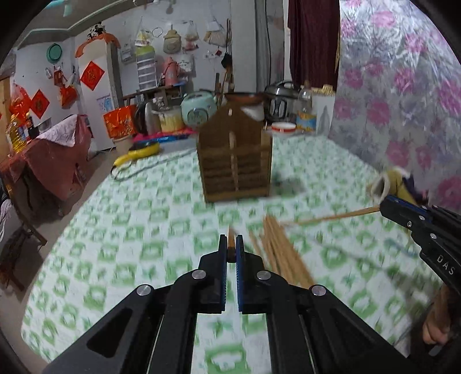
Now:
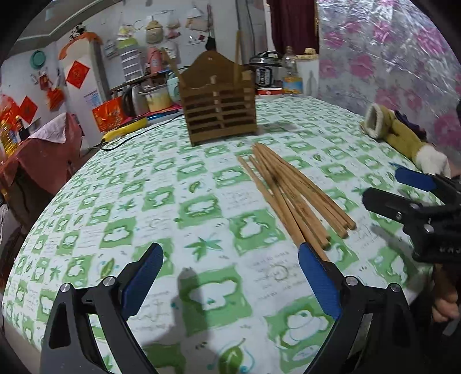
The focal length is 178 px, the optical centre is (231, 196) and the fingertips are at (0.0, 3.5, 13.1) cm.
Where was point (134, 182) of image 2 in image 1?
[152, 243]
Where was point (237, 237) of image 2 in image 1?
[244, 321]
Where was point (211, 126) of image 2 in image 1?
[226, 188]
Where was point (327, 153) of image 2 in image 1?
[330, 230]
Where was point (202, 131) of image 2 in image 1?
[217, 192]
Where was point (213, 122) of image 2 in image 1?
[229, 184]
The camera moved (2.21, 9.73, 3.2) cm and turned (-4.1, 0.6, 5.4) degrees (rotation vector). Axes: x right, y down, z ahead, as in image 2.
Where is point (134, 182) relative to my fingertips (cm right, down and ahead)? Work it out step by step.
Same point in image 1: (152, 243)
Lens distortion: too large to triangulate
Depth by eye ≈ 25.2 cm
Right of the camera ≈ -15.4 cm
Down from the camera ≈ -2.2 cm
From the fingertips = (right, down, depth) - fingertips = (-15.4, -2.2, 25.2) - (0.0, 3.5, 13.1) = (-15.4, -5.7, 12.1) cm
Would closing now pinch that exact spot? no
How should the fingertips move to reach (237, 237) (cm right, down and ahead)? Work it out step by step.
Same point in image 1: (244, 321)
Lens distortion: too large to triangulate
Depth by eye ≈ 14.8 cm
Right of the camera = (x - centre x) * depth / focal length = (237 - 231) * 14.8 / 178 = 0.5 cm
Down from the camera = (y - centre y) * depth / focal length = (237 - 196) * 14.8 / 178 = 3.4 cm
From the fingertips = (right, down, depth) - fingertips = (0.5, 3.4, 14.8) - (0.0, 3.5, 13.1) = (0.5, -0.1, 1.7) cm
Would closing now pinch that exact spot? no
